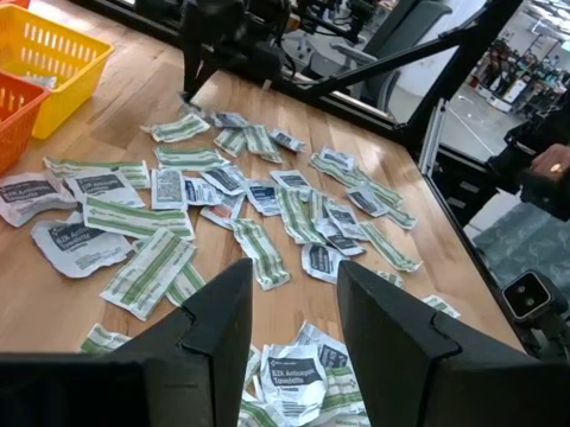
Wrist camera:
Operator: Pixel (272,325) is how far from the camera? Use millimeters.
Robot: 294 mm
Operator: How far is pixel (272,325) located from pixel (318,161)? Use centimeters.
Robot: 31.8 cm
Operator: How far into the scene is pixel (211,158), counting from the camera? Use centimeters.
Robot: 43.9 cm
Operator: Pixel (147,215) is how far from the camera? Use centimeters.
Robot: 32.2 cm
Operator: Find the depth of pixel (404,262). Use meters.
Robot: 0.447 m
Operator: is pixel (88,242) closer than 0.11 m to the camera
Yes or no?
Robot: no
